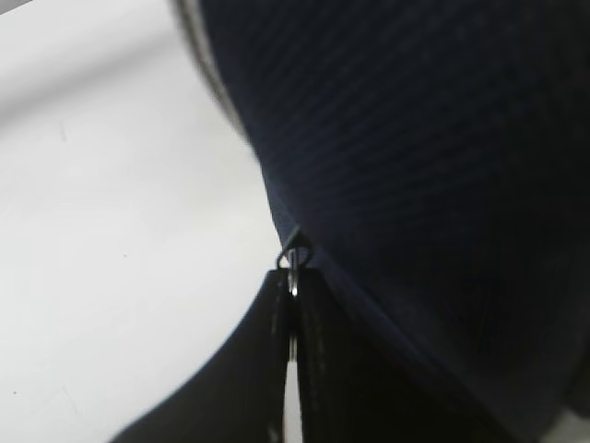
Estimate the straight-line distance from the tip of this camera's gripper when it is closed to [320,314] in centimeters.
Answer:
3.0

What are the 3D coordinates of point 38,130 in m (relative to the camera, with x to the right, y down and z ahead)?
(-0.205, -0.058, 0.361)

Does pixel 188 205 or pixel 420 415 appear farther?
pixel 188 205

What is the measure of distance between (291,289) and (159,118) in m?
0.267

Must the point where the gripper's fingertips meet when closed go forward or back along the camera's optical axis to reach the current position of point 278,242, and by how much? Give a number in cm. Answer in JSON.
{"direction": "forward", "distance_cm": 11.6}

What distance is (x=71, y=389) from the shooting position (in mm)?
212

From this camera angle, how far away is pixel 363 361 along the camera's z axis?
76 mm

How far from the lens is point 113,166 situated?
1.020 ft

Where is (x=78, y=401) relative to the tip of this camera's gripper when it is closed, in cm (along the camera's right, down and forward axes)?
(-9.8, 6.4, 8.6)

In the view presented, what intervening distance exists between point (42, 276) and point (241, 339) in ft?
0.733

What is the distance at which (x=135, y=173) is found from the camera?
0.301 m

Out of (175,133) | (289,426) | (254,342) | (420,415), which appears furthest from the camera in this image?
(175,133)

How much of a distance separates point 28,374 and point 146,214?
101mm

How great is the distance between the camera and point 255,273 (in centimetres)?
23.0

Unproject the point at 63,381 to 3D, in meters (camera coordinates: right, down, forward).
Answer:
(-0.110, 0.084, 0.215)

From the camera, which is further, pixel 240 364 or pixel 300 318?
pixel 300 318

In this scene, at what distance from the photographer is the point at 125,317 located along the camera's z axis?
231 millimetres

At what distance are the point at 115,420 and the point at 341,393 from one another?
17.0cm

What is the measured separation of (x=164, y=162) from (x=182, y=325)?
0.405 ft

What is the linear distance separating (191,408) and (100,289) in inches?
8.10

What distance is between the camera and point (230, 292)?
0.742 ft

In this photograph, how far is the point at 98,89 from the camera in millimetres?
382

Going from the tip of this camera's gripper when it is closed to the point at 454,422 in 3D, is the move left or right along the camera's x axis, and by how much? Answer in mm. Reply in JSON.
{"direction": "right", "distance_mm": 21}

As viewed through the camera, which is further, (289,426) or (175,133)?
(175,133)

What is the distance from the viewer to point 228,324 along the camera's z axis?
0.706 ft

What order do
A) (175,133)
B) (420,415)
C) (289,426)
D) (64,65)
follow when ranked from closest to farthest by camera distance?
(420,415) < (289,426) < (175,133) < (64,65)

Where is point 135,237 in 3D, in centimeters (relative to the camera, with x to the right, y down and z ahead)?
(-9.4, 1.9, 26.5)
